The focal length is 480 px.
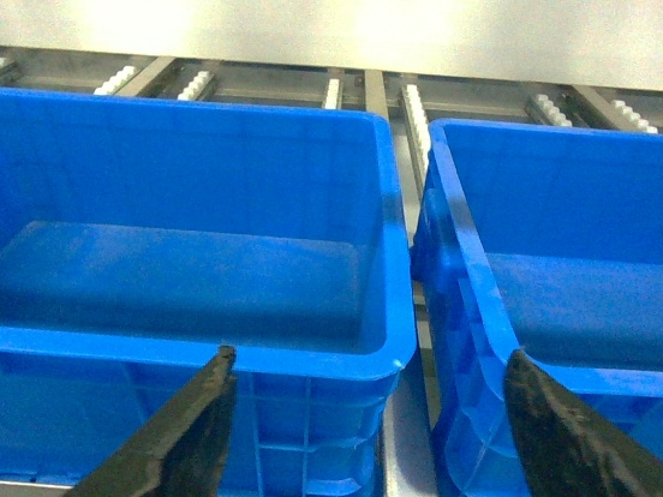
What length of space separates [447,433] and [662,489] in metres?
0.292

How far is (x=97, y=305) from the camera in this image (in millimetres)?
473

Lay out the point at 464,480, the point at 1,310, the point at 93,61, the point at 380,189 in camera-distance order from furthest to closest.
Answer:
the point at 93,61, the point at 1,310, the point at 380,189, the point at 464,480

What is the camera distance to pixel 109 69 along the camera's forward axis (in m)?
1.073

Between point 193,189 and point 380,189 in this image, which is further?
point 193,189

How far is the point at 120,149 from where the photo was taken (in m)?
0.500

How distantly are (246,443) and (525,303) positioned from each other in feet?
1.164

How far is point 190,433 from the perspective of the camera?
0.074 metres

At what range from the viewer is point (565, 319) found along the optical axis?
49.9cm

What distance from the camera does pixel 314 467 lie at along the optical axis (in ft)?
0.937

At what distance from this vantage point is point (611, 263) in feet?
1.871

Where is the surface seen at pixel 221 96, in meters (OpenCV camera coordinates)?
(-0.241, -0.332, 1.058)

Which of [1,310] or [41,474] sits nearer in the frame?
[41,474]

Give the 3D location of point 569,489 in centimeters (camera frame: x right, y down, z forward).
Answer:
(3.8, 3.9, 7.7)

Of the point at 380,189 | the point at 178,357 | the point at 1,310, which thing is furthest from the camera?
the point at 1,310

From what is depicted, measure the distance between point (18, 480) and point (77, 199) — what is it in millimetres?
318

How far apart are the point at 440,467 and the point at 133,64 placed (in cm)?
105.1

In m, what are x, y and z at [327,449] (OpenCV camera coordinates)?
(-0.002, 0.115, 0.271)

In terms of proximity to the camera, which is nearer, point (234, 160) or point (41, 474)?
point (41, 474)

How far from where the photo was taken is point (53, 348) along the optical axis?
0.223 metres

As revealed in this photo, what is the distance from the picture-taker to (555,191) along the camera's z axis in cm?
51.8

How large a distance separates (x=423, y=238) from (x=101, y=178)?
35.1cm

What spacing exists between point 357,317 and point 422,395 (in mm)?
116
